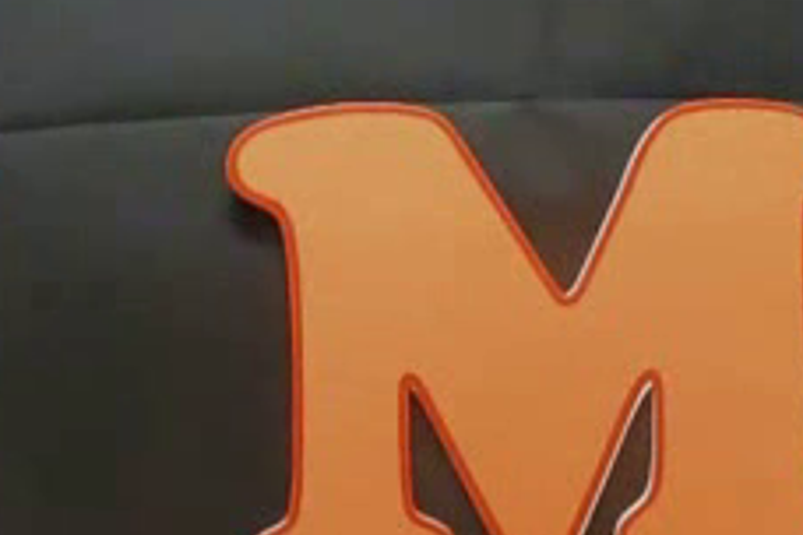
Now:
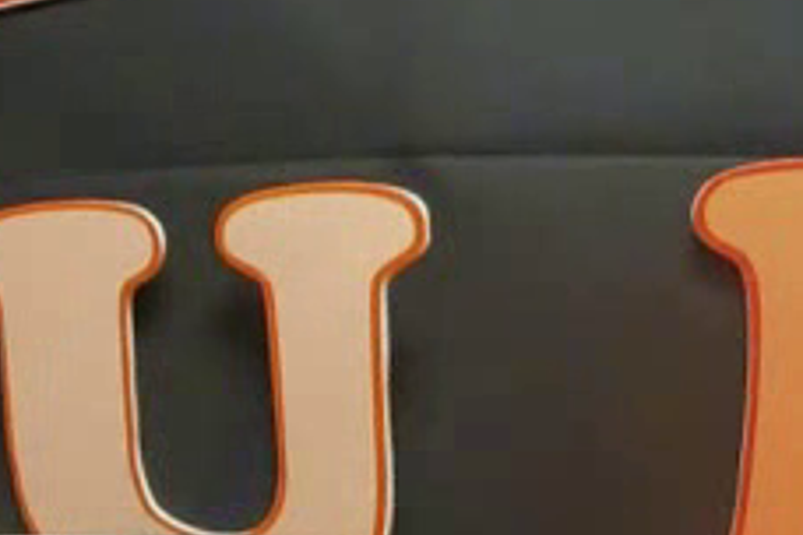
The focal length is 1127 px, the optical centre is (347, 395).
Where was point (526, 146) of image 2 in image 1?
[81, 117]
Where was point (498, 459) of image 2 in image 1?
[48, 426]
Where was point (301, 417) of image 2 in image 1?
out of view
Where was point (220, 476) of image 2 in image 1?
out of view
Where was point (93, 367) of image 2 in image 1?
out of view
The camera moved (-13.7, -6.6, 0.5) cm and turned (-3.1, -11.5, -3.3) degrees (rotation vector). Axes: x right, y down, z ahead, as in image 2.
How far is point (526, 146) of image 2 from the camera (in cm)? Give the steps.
In image 1: (81, 117)
Lens distortion: too large to triangulate
Estimated depth: about 68.5 cm
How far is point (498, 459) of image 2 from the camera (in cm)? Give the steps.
In image 1: (48, 426)
Lens distortion: too large to triangulate
Estimated depth: about 68.3 cm
